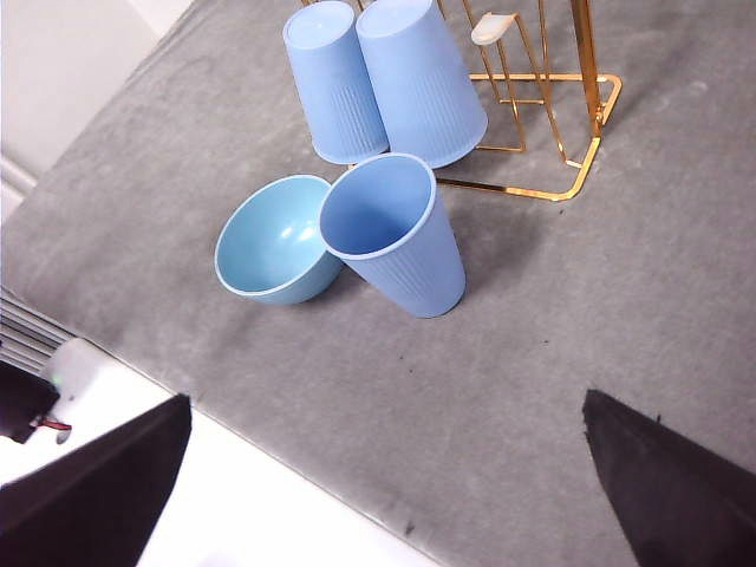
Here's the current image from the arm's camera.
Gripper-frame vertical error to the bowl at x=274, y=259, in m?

It's 0.085 m down in the gripper's frame.

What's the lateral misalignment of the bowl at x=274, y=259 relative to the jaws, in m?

My estimate is 0.103 m left.

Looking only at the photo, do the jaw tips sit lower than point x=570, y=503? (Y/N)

N.

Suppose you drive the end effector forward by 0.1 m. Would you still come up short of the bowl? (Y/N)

Y

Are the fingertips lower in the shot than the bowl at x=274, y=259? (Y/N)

Y.

